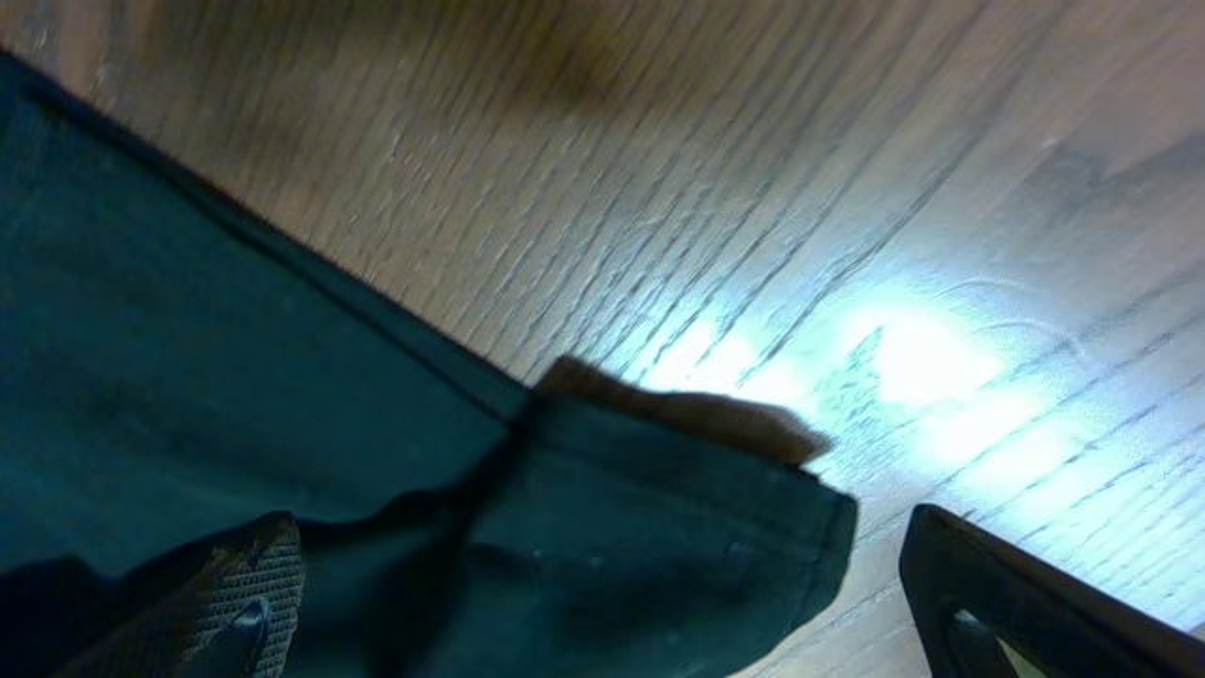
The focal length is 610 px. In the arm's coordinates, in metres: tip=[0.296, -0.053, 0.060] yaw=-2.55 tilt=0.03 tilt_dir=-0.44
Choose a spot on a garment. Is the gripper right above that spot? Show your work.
Garment: at (546, 539)
Spot straight below the gripper: (603, 358)
Gap right in the picture ≈ -0.015 m
Gap up in the picture ≈ -0.047 m
Picture right, in the arm's axes = (cos(yaw), sin(yaw)) = (cos(-2.55), sin(-2.55)) = (-0.830, -0.558)
Picture up, in the arm's axes = (-sin(yaw), cos(yaw)) = (0.558, -0.830)
Move = gap right · picture right + gap up · picture up = -0.015 · (-0.830, -0.558) + (-0.047) · (0.558, -0.830) = (-0.014, 0.047) m
New position = tip + move = (0.296, -0.053) + (-0.014, 0.047) = (0.282, -0.006) m
Distance to move = √((-0.014)² + 0.047²) = 0.049 m
Lined up (within 0.02 m)? 0.049 ≥ 0.02, so no
